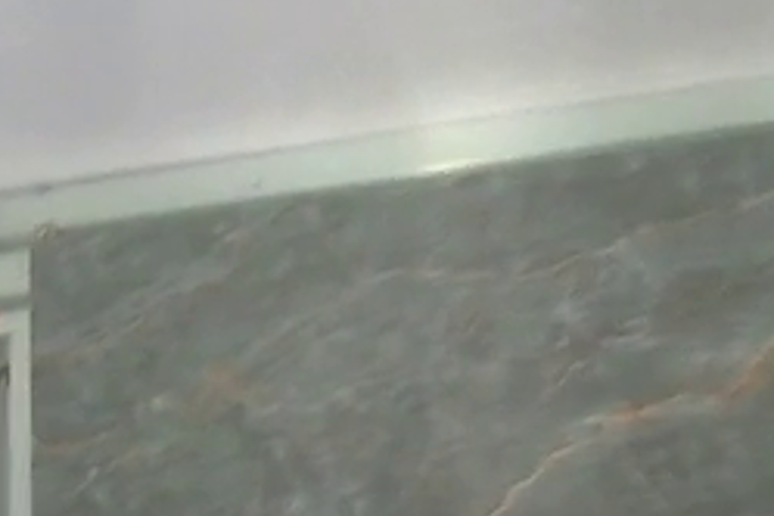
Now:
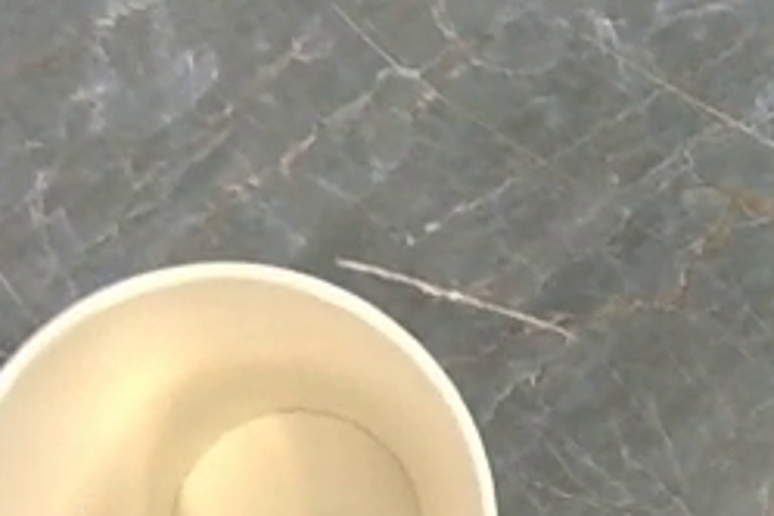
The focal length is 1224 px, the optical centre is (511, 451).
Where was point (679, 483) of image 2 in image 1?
out of view
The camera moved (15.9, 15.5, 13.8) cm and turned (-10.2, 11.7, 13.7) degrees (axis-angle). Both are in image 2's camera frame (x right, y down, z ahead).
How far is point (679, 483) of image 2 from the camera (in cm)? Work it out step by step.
Same point in image 1: out of view, so can't triangulate
Depth by eye ≈ 34.3 cm
